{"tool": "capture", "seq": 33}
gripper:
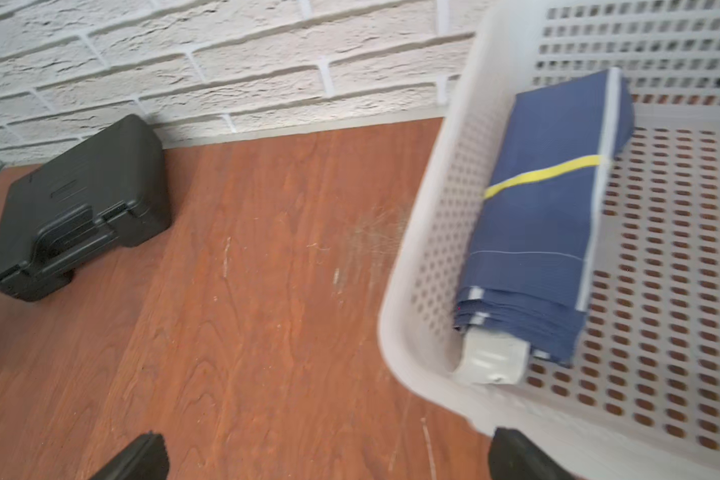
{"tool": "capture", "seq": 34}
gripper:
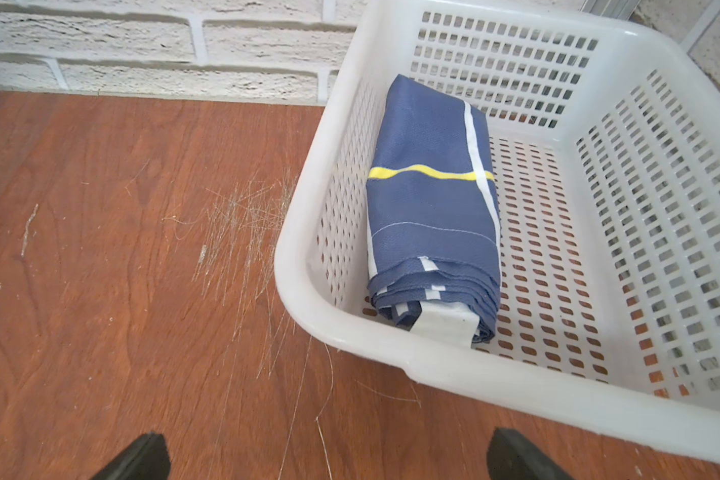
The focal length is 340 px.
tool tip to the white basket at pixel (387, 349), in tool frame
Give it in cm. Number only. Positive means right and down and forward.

+1.8, -0.4, +3.7

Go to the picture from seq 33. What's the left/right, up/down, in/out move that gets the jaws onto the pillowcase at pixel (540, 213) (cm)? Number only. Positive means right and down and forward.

+15.2, -0.4, +18.2

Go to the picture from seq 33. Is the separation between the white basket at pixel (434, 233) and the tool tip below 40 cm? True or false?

True.

